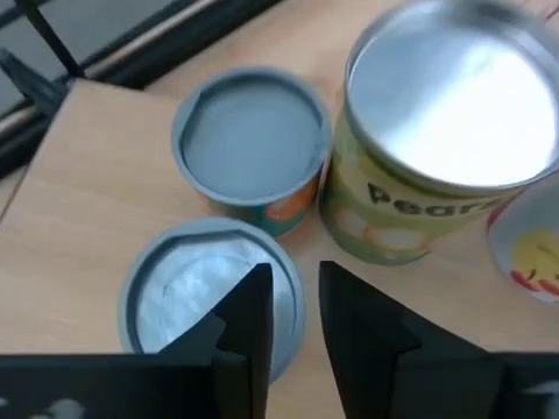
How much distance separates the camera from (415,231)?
0.138 meters

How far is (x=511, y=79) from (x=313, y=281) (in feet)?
0.384

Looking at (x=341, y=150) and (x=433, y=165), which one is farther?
(x=341, y=150)

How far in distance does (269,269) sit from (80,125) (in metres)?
0.180

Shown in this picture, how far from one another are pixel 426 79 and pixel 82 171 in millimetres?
183

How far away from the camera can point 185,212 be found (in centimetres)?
20.1

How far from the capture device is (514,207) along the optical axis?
6.87 inches

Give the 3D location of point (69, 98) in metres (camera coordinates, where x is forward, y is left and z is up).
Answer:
(0.228, 0.131, 0.069)

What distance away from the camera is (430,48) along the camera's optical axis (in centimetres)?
11.9

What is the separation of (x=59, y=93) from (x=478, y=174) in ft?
0.849

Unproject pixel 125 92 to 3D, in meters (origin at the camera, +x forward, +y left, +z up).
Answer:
(0.230, 0.096, 0.073)

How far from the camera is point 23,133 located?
9.85 inches

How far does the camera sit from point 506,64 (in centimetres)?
11.7

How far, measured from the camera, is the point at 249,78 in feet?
0.515

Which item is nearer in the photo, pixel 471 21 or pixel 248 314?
pixel 248 314

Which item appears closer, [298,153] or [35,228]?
[298,153]

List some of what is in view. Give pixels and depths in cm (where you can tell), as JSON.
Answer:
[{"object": "small can", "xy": [210, 299]}, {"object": "taller yellow can", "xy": [443, 139], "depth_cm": 10.8}]

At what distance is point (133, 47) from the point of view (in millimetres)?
279
